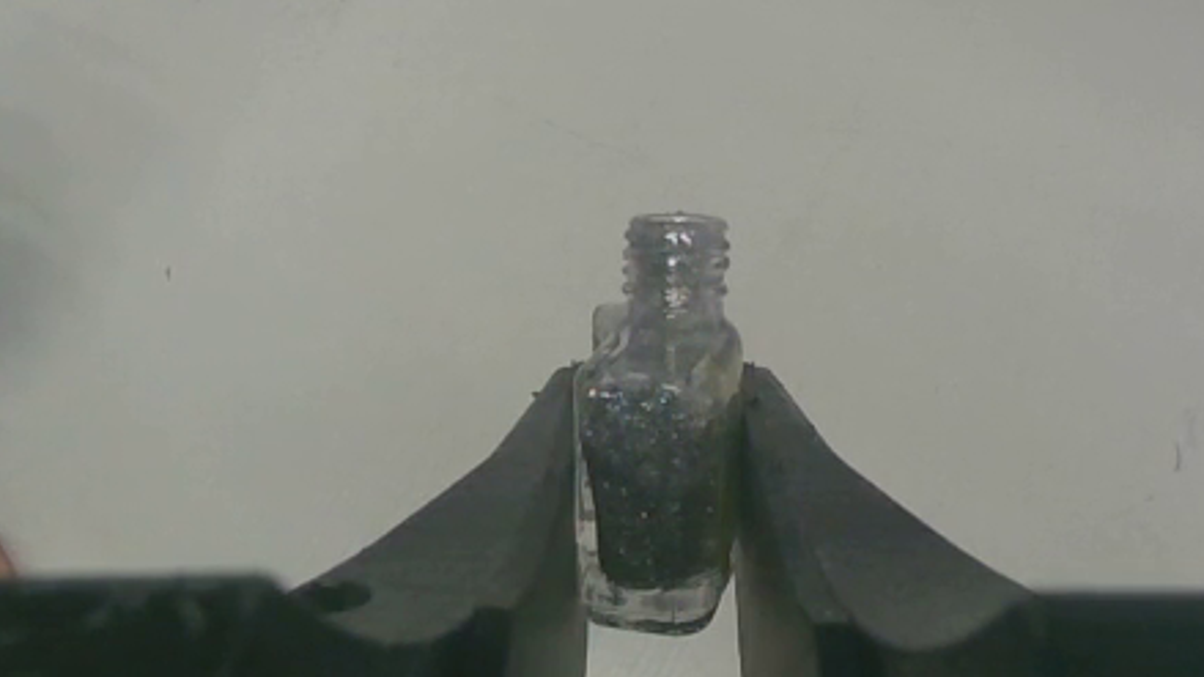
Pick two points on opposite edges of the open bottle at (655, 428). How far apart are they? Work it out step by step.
Physical span ≈ 4.8 cm
Edge pixels: (642, 632), (669, 214)
Span in the image = √((669 − 642)² + (632 − 214)²) = 419 px
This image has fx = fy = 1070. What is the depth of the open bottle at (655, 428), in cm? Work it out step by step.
Distance from the camera = focal length × physical span / span in the image = 1070 × 4.8 / 419 = 12.3 cm
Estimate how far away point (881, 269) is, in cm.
56.1
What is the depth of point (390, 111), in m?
0.62
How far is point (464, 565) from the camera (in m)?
0.08
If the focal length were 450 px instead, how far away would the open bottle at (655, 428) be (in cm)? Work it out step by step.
Distance from the camera = focal length × physical span / span in the image = 450 × 4.8 / 419 = 5.2 cm
